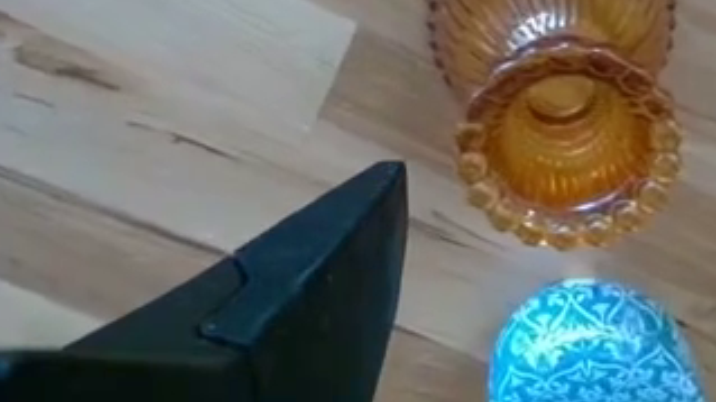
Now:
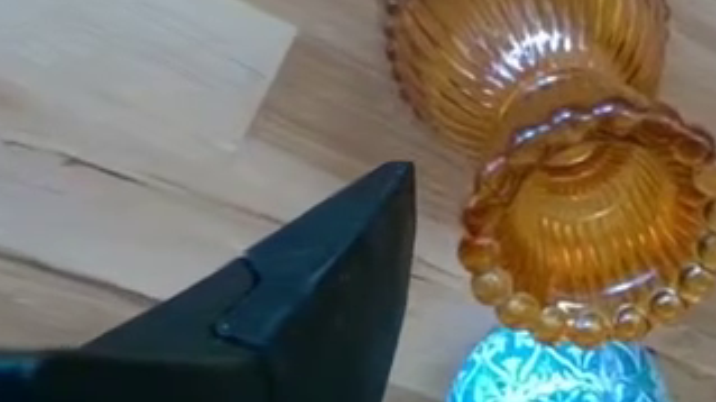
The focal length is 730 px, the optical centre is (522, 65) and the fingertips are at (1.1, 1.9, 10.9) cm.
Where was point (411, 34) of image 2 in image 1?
[446, 23]
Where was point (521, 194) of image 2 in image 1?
[507, 124]
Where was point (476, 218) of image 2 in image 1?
[466, 139]
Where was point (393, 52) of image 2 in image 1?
[435, 42]
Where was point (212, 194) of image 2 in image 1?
[292, 168]
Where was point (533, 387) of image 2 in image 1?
[559, 336]
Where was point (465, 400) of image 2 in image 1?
[503, 352]
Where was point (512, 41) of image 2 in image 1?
[525, 22]
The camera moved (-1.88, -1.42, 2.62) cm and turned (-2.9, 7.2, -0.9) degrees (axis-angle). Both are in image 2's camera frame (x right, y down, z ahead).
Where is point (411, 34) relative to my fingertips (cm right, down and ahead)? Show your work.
Same point in image 1: (446, 23)
Lens distortion: small
With the camera's turn undone = (446, 23) rotated by (2.9, -7.2, 0.9) degrees = (352, -18)
Disparity in x = 352 - 411 = -59 px
Pixels from centre = 352 - 522 = -170 px
Depth = (focal length × move right - pixels from centre × move ahead) / disparity = (730 × (-1.88) - (-170) × 2.62) / (-59) = (-1372.4 - (-445.4)) / (-59) = -927 / (-59) = 15.7 cm
Right of the camera = (x - centre x) × depth / focal length = (411 - 522) × 15.7 / 730 = -2.4 cm
Down from the camera = (y - centre y) × depth / focal length = (34 - 65) × 15.7 / 730 = -0.7 cm
Offset = (right, down, depth) - fingertips = (-2.4, -0.7, 15.7) - (1.1, 1.9, 10.9) = (-3.5, -2.6, 4.8) cm
Between the fingers? no
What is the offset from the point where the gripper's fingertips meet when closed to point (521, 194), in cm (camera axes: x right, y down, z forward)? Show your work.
Same point in image 1: (507, 124)
Lens distortion: small
With the camera's turn undone = (507, 124) rotated by (2.9, -7.2, 0.9) degrees = (414, 86)
Disparity in y = 86 - 194 = -108 px
Pixels from centre = 86 - 65 = 21 px
Depth = (focal length × move down - pixels from centre × move ahead) / disparity = (730 × (-1.42) - 21 × 2.62) / (-108) = (-1036.6 - 55.02) / (-108) = -1091.62 / (-108) = 10.1 cm
Right of the camera = (x - centre x) × depth / focal length = (521 - 522) × 10.1 / 730 = 0.0 cm
Down from the camera = (y - centre y) × depth / focal length = (194 - 65) × 10.1 / 730 = 1.8 cm
Offset = (right, down, depth) - fingertips = (0.0, 1.8, 10.1) - (1.1, 1.9, 10.9) = (-1.1, -0.1, -0.8) cm
Between the fingers? yes
